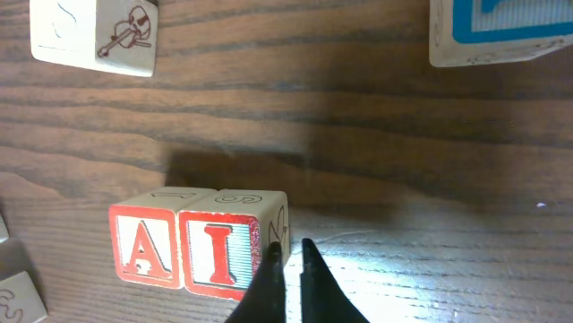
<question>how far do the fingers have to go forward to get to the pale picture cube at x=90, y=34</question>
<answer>~3 cm</answer>
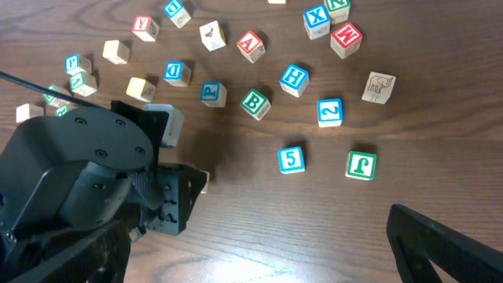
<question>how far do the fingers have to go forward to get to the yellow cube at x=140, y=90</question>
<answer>~34 cm</answer>
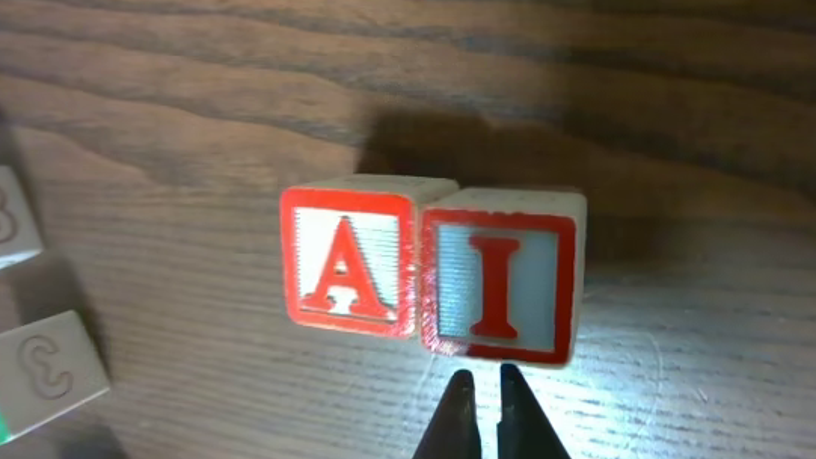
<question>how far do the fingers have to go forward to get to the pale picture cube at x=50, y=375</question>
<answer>~5 cm</answer>
